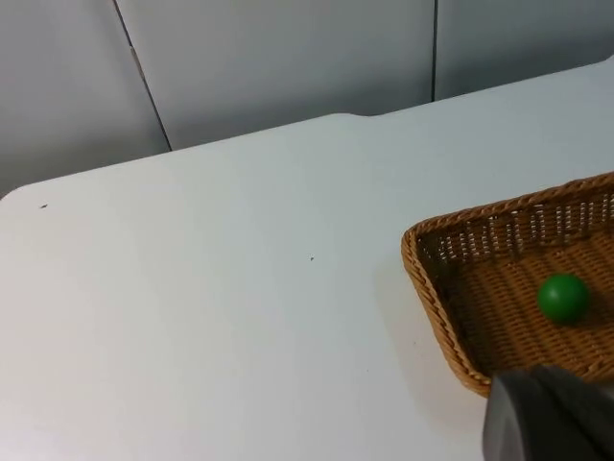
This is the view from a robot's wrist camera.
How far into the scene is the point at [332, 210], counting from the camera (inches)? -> Around 27.6 in.
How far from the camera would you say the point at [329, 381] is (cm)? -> Around 54.0 cm.
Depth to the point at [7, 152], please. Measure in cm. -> Around 85.7 cm.
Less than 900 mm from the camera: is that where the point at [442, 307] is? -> Yes.
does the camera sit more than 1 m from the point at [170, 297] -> No.
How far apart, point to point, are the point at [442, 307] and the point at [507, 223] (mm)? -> Around 127 mm.
